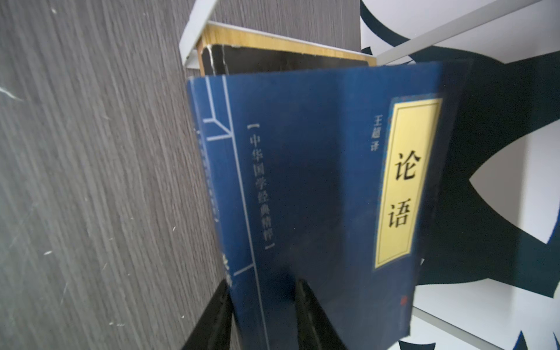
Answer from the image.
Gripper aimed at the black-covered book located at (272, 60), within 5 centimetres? No.
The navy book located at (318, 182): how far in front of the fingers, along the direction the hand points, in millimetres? 19 millimetres.
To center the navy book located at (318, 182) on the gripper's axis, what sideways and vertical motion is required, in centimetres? Right 2.5 centimetres, up 4.4 centimetres.
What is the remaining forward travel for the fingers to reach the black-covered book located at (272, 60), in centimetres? 7.4 centimetres.
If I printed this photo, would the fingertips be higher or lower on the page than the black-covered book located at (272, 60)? Lower.
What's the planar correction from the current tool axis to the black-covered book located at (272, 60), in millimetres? Right 5 millimetres, up 93 millimetres.
